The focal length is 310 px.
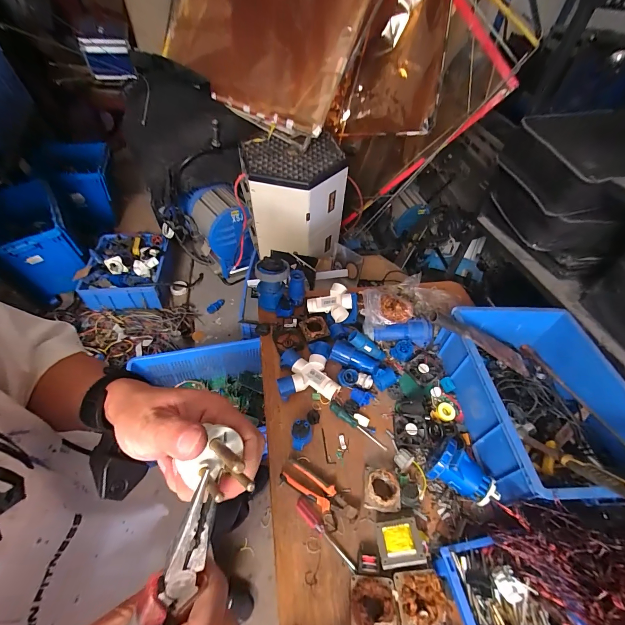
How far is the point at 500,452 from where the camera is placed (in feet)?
2.274

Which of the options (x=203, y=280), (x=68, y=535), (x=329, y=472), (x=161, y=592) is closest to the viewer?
(x=161, y=592)

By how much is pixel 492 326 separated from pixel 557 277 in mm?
308

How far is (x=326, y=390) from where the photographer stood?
2.793 ft

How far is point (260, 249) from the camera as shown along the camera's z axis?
5.580ft

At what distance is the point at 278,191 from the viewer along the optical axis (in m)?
1.314

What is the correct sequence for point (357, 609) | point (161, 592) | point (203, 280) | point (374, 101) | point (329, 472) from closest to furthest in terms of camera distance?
point (161, 592) < point (357, 609) < point (329, 472) < point (374, 101) < point (203, 280)

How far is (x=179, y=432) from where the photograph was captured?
171 mm

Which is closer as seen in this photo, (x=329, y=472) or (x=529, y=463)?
(x=529, y=463)

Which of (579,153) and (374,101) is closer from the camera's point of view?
(579,153)

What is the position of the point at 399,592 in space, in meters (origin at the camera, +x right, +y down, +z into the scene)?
(0.164, 0.529, 0.581)

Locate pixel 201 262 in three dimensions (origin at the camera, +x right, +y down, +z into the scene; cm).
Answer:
(-79.2, -35.3, 218.5)

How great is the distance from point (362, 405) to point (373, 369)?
0.384ft

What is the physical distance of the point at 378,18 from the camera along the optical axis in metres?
1.384

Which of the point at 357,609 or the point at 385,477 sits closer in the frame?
the point at 357,609

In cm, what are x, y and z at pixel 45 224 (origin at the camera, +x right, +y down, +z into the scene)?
(-166.4, -54.8, 191.4)

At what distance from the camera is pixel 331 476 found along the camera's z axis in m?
0.752

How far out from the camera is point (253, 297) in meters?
1.491

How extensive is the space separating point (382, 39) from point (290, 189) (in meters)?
0.876

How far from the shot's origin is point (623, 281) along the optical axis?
2.697ft

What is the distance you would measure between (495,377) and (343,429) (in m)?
0.468

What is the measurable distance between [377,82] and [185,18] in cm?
103.8

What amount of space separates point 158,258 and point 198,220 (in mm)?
353
